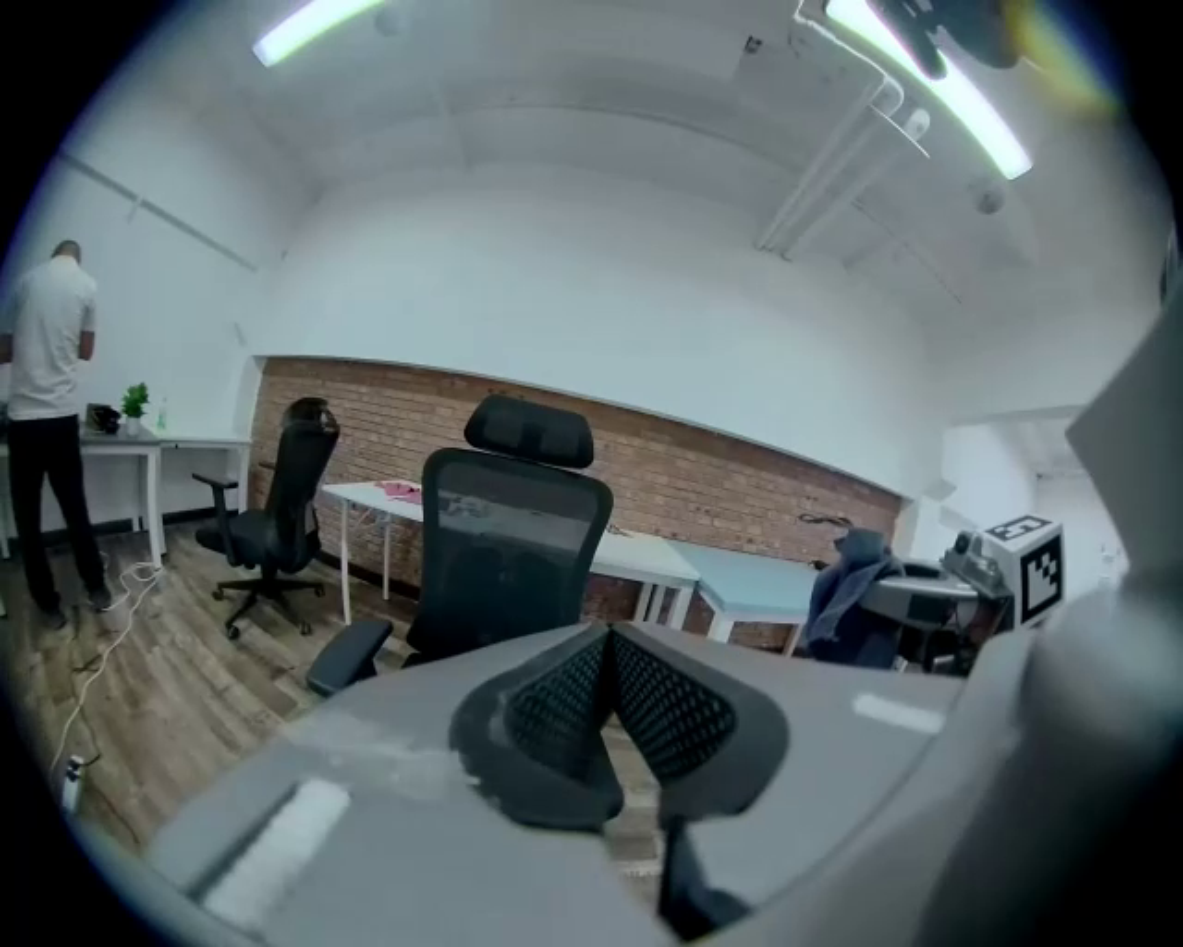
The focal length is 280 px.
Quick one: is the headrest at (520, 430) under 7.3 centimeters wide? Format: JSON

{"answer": false}

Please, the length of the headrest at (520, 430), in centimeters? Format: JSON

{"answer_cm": 32.8}

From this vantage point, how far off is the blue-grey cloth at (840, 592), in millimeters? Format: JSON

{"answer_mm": 169}

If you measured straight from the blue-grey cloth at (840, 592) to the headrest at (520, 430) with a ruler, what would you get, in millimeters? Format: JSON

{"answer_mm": 722}

